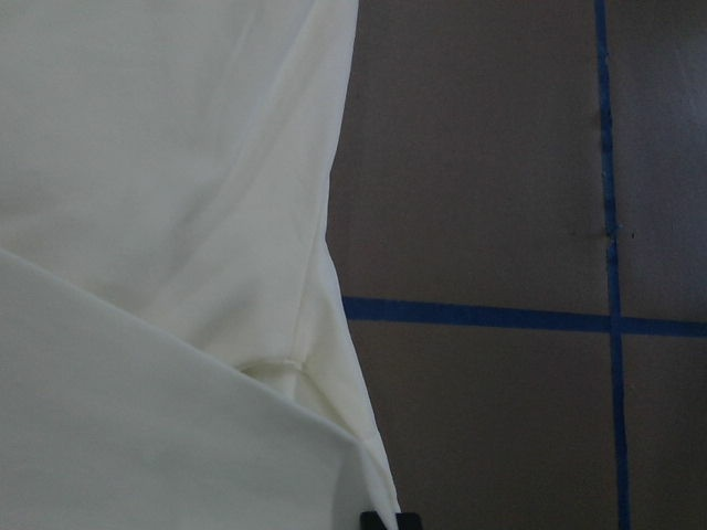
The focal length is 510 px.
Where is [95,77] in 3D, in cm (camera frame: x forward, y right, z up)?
(18.2, -9.2, 6.8)

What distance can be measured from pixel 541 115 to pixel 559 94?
0.023m

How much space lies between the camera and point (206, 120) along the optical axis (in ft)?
0.647

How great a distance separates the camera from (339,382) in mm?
200

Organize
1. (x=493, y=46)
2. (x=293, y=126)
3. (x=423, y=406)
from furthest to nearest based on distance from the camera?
(x=493, y=46), (x=423, y=406), (x=293, y=126)

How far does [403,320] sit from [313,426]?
7.2cm

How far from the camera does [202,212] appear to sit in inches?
7.55

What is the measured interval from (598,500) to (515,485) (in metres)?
0.063

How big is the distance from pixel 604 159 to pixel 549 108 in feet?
0.171

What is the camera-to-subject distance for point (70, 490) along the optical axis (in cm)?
15.7

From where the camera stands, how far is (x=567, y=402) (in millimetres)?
279

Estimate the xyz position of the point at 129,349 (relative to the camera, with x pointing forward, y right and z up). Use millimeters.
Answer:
(168, -73, -27)

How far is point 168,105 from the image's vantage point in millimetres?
192

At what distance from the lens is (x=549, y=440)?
0.883 ft

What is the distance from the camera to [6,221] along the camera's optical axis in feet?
0.537

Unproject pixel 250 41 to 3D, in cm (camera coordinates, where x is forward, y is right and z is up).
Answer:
(20.8, -4.2, 9.2)

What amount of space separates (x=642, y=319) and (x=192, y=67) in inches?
11.46

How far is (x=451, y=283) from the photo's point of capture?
0.251 metres

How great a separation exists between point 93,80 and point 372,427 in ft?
0.539

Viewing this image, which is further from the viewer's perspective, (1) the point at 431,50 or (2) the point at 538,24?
(2) the point at 538,24

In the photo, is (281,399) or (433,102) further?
(433,102)

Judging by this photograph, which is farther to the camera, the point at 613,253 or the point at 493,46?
the point at 613,253

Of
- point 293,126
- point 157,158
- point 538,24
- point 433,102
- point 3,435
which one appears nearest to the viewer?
point 3,435
